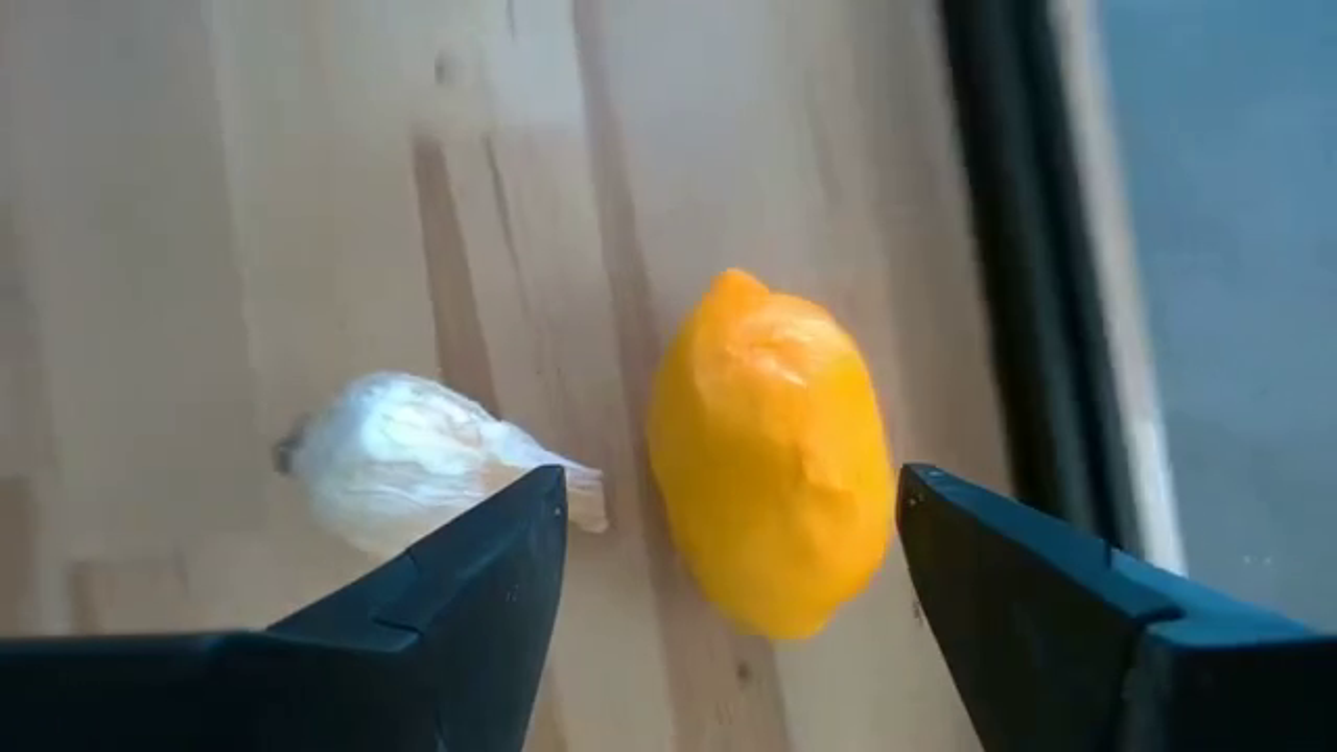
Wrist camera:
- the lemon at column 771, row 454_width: 4.8 cm
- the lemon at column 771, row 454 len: 7.4 cm
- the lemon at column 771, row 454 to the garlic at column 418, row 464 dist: 6.8 cm
